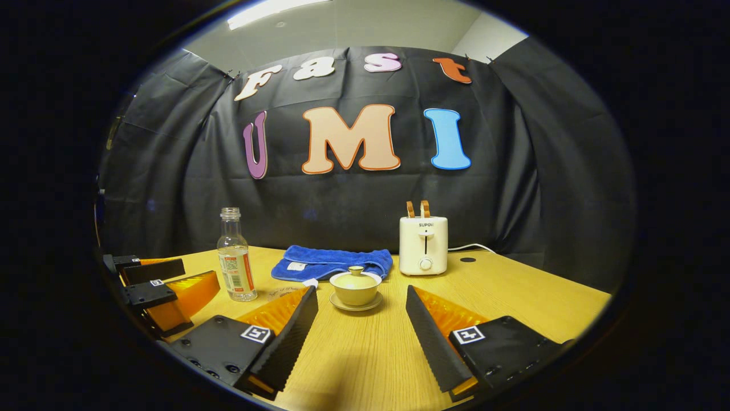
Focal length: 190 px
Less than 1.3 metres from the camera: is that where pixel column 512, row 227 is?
yep
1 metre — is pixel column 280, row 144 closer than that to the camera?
yep
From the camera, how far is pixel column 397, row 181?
0.666 metres
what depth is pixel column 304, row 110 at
0.675 metres
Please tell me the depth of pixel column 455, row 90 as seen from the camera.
0.611 metres
